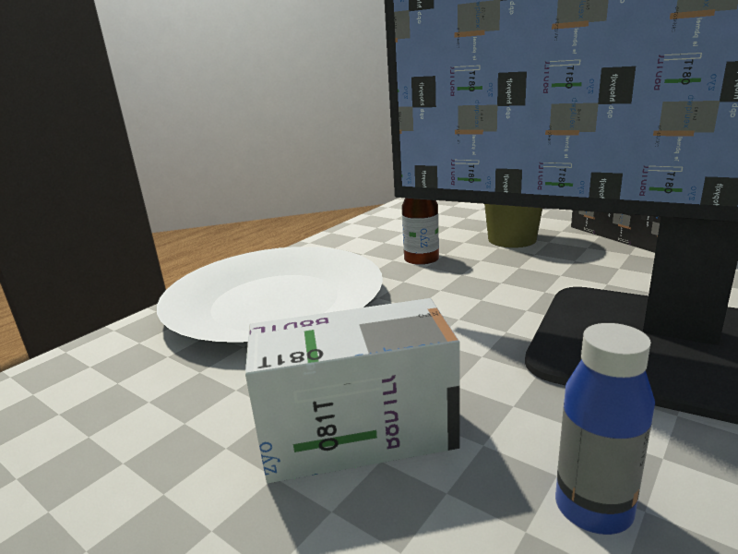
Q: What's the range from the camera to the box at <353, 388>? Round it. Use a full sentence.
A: From the viewpoint of this photo, the box at <353, 388> is 31 cm away.
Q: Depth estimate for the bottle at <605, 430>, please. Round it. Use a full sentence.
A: From the lens, the bottle at <605, 430> is about 26 cm away.
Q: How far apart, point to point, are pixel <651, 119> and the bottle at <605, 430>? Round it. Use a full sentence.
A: The 3D distance between pixel <651, 119> and the bottle at <605, 430> comes to 24 cm.
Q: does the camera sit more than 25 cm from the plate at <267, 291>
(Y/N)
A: Y
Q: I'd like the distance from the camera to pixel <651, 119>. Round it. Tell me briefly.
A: The scene depth at pixel <651, 119> is 38 cm.
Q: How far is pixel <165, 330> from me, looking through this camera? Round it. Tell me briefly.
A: Pixel <165, 330> has a depth from the camera of 54 cm.
